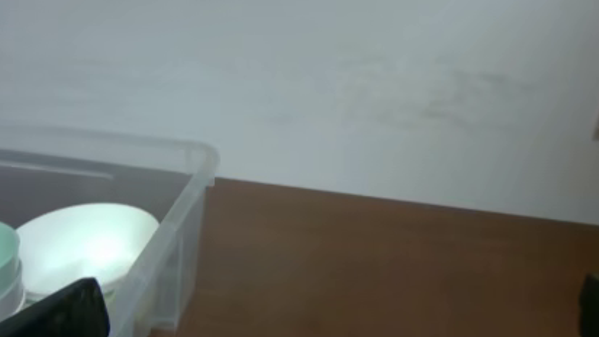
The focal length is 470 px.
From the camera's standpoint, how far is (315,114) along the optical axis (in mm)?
625

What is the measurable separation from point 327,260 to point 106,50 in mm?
397

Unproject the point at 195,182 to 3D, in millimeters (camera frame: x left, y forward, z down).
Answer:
(79, 369, 10)

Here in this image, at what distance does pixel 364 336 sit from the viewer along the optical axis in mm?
420

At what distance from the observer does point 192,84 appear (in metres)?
0.630

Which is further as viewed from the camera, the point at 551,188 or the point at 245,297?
the point at 551,188

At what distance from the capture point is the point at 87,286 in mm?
97

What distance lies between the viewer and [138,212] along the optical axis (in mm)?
436

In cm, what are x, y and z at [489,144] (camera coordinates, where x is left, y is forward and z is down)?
(-25.4, 61.1, -3.2)

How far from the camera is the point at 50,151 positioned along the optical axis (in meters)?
0.438

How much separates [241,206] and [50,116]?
30.7 cm

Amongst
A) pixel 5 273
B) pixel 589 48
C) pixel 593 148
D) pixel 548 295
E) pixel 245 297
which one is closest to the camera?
pixel 5 273

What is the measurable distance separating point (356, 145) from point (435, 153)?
10.8 cm

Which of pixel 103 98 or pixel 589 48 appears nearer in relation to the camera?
pixel 589 48

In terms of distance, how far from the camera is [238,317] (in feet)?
1.413

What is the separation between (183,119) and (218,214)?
15.0 cm

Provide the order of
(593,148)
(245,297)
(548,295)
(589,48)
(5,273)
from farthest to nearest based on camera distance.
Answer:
(593,148) > (589,48) > (548,295) > (245,297) > (5,273)

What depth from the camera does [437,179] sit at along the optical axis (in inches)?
25.20

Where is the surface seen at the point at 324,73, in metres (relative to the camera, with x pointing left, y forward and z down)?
(-0.033, 0.602, -0.123)

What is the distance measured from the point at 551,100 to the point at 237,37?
16.25 inches

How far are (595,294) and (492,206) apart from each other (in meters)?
0.602

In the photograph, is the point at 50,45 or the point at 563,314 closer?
the point at 563,314

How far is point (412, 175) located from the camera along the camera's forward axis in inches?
25.27
